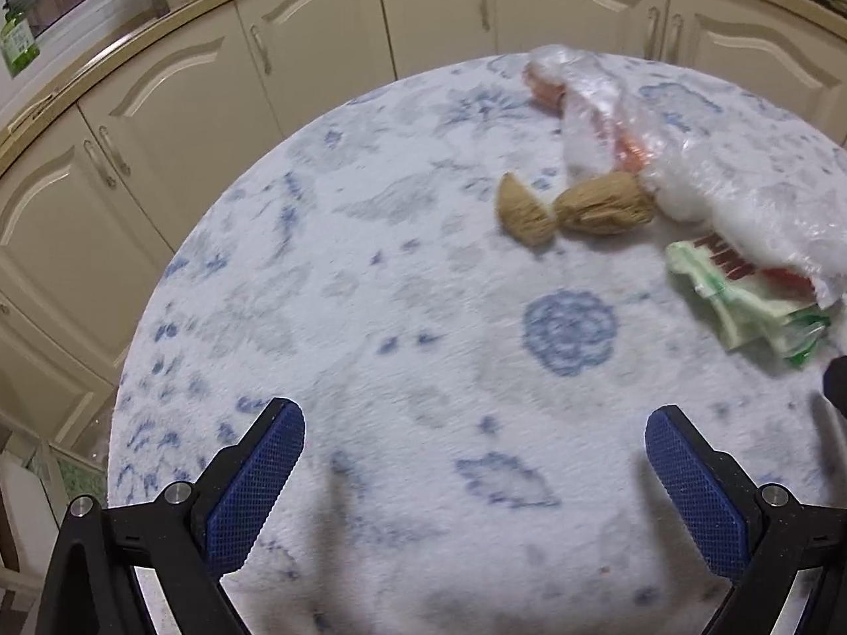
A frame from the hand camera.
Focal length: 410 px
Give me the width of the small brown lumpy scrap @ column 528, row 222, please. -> about 2.0 centimeters
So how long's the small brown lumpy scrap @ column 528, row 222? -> about 3.4 centimeters
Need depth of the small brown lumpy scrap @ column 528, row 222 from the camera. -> about 18.2 centimeters
